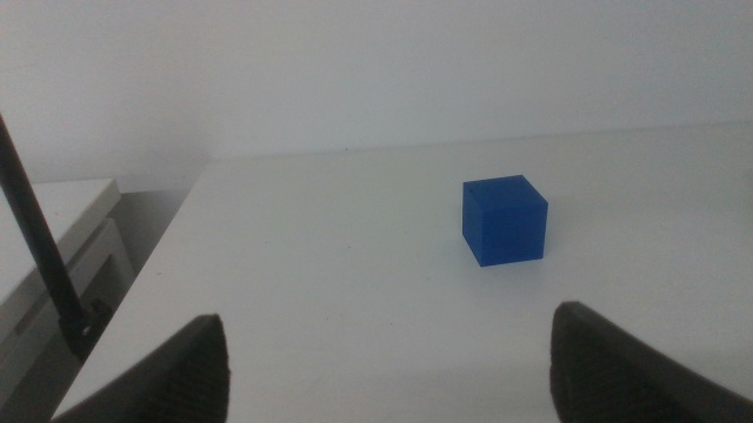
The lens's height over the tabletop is 24.7 centimetres.
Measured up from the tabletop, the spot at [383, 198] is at 0.0 centimetres.
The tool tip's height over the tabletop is 16.2 centimetres.
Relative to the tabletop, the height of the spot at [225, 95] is 8.3 centimetres.
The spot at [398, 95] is 6.7 centimetres above the tabletop.
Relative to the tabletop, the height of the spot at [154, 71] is 11.5 centimetres.
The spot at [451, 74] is 8.6 centimetres above the tabletop.
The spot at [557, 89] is 5.8 centimetres above the tabletop.
